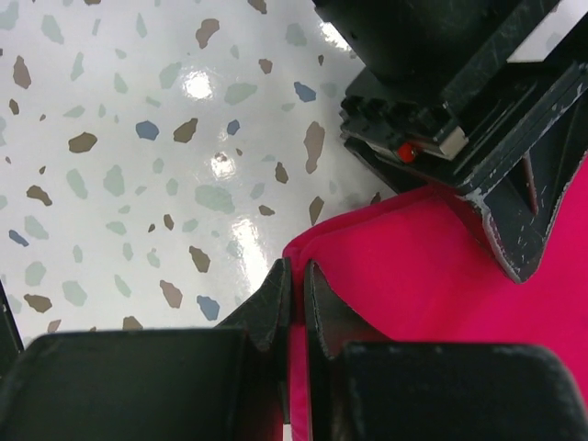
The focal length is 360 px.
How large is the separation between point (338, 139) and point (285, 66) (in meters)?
0.055

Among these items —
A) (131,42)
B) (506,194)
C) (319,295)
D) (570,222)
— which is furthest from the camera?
(131,42)

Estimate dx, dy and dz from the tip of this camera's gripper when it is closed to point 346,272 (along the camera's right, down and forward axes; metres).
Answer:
(0.025, 0.006, 0.038)

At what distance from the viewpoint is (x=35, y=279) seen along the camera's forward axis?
24.5cm

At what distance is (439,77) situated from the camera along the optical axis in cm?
11.7

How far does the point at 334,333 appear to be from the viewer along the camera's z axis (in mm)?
76

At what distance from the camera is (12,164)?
241mm

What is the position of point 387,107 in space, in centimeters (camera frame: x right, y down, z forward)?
(3.2, -4.4, 13.4)

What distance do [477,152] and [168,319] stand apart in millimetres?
209

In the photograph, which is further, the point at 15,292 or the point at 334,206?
the point at 15,292

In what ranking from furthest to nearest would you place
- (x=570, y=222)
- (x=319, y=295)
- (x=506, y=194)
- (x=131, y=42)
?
1. (x=131, y=42)
2. (x=570, y=222)
3. (x=506, y=194)
4. (x=319, y=295)

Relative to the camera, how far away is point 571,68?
103 mm

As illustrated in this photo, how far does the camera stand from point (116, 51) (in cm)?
23.0

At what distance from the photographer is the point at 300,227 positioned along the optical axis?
0.227 metres

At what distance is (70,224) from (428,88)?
0.236 metres

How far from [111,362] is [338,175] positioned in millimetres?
199

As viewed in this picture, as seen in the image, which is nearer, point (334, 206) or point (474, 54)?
point (474, 54)

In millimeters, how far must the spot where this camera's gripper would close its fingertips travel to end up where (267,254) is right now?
83

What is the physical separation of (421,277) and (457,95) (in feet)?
0.377

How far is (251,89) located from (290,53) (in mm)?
32

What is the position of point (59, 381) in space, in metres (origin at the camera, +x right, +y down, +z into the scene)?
(-0.021, 0.014, 0.031)

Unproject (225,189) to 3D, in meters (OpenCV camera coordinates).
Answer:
(-0.048, -0.023, 0.229)

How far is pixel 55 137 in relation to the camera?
237 mm

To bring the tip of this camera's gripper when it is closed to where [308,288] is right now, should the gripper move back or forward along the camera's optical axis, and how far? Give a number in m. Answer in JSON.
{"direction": "back", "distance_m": 0.040}

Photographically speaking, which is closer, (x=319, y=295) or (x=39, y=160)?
(x=319, y=295)

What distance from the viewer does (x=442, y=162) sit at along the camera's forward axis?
0.121 m

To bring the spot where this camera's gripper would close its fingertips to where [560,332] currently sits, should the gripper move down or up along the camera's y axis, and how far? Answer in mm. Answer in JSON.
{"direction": "down", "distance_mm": 44}
